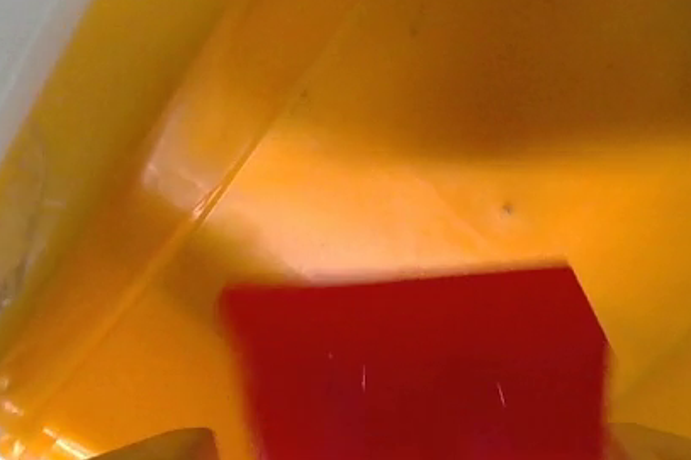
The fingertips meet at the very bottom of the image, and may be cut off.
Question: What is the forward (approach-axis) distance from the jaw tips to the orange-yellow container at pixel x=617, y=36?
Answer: Roughly 0.057 meters

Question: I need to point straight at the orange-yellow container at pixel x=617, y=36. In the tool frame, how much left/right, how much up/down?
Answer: 0.041 meters to the right, 0.048 meters up

